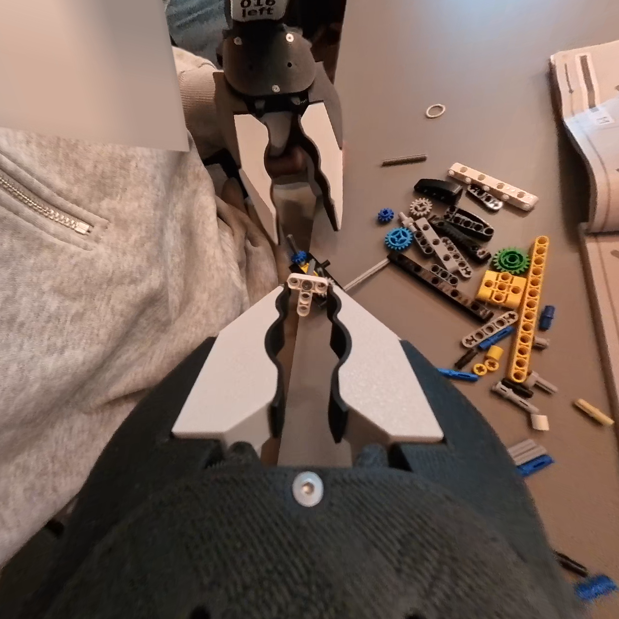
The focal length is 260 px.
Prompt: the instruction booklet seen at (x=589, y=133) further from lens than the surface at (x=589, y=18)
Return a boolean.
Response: false

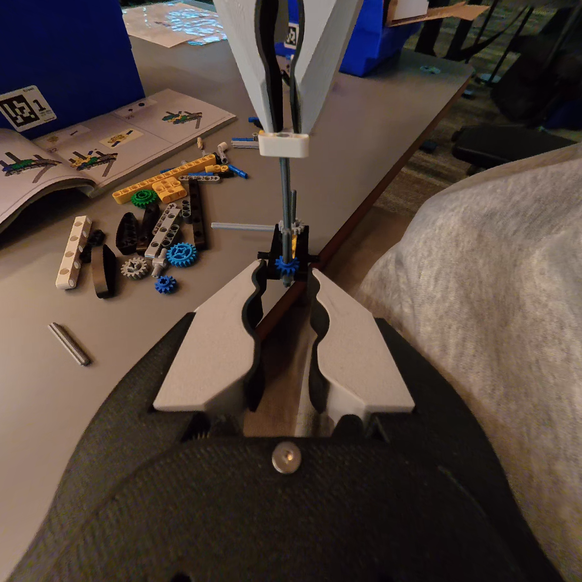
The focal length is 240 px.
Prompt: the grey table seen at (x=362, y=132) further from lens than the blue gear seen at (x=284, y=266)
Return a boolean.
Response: true

